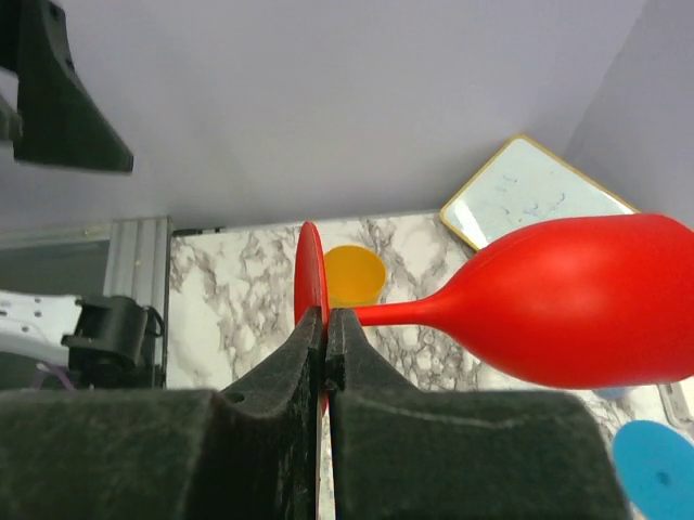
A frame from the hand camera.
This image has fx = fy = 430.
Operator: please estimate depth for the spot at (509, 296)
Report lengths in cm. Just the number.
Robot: 16.6
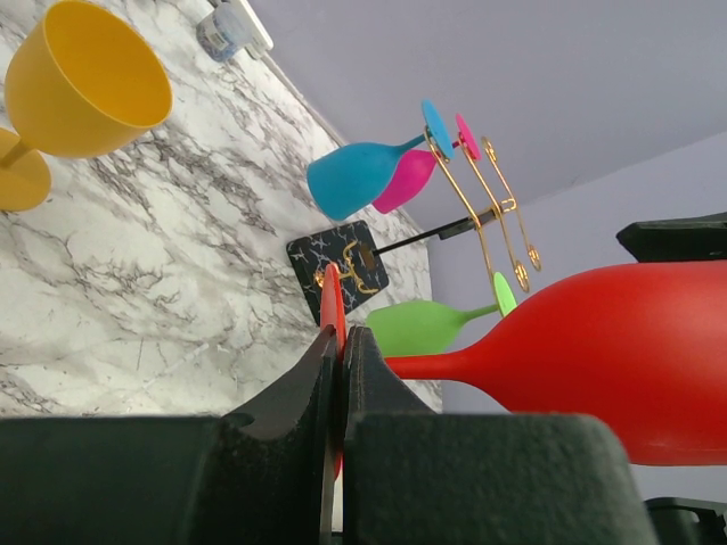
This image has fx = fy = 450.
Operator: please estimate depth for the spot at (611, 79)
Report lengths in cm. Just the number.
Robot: 84.0
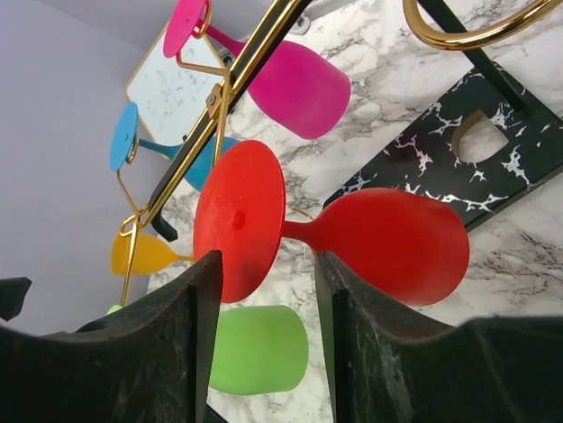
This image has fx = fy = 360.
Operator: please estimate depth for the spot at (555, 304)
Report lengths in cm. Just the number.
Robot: 30.1
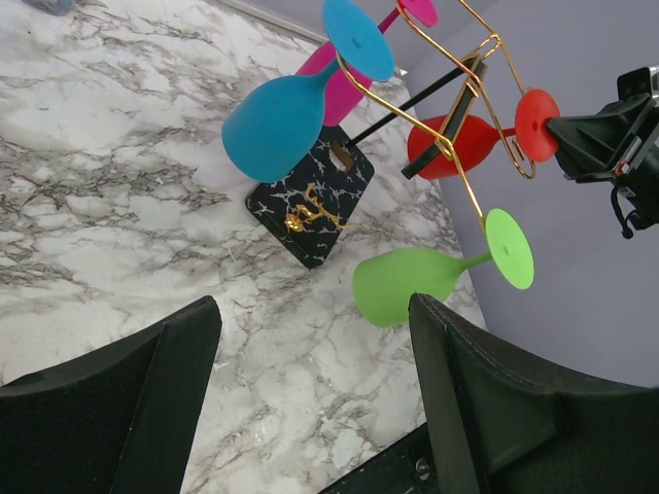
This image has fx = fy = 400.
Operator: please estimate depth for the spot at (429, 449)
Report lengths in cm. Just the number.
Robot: 61.8
